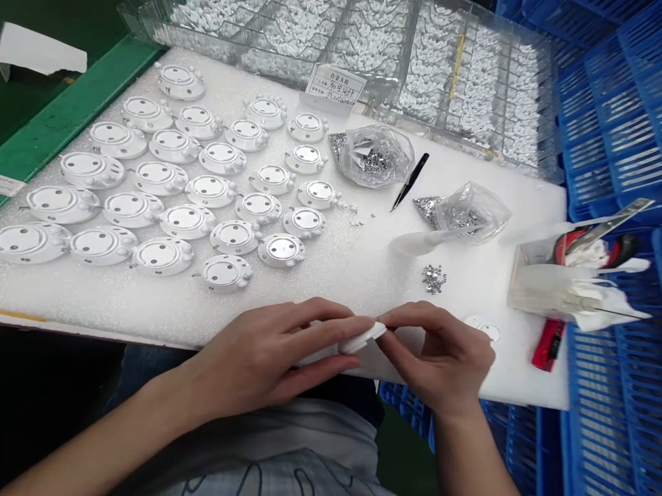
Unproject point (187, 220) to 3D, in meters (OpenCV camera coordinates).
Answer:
(-0.122, -0.031, 0.182)

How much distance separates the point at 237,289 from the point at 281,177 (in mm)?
147

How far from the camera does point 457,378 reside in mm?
151

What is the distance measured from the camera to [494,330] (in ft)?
0.75

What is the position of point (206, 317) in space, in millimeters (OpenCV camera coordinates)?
(-106, 79, 181)

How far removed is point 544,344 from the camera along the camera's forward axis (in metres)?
0.25

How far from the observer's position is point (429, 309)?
0.16m

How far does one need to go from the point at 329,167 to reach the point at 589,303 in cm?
30.7

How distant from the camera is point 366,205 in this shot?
0.25 meters

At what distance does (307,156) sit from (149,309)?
0.24m

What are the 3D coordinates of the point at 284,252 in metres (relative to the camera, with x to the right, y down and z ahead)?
(-0.042, 0.005, 0.196)

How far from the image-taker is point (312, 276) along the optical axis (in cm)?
21.5

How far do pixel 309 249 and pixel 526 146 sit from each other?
460 millimetres

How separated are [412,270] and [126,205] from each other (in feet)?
0.91

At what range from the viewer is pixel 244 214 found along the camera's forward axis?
0.662 ft

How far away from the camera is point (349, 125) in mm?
287

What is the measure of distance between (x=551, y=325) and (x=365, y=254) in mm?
245

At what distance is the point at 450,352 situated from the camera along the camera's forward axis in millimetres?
155
